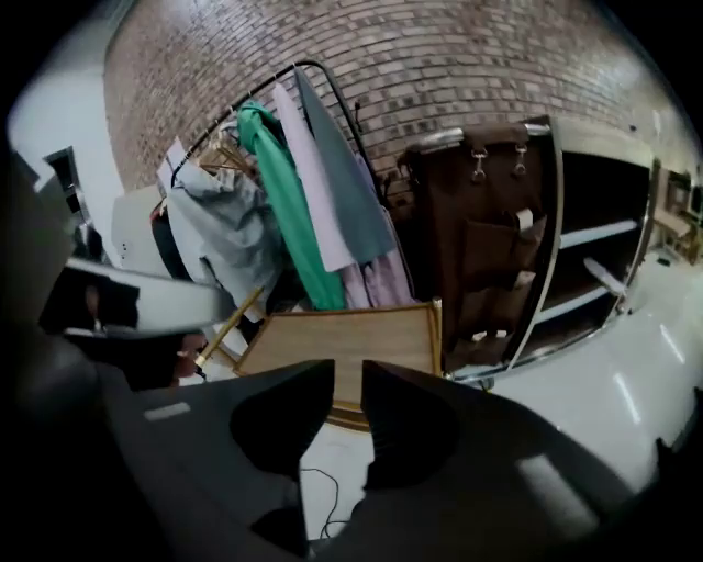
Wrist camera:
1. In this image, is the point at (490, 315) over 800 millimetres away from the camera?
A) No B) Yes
A)
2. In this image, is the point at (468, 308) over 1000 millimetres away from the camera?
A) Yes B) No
B)
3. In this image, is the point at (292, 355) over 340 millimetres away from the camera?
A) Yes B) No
A)
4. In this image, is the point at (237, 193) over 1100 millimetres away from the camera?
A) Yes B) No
B)
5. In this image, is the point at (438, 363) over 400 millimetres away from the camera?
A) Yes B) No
B)
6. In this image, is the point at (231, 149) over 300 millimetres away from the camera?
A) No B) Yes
B)
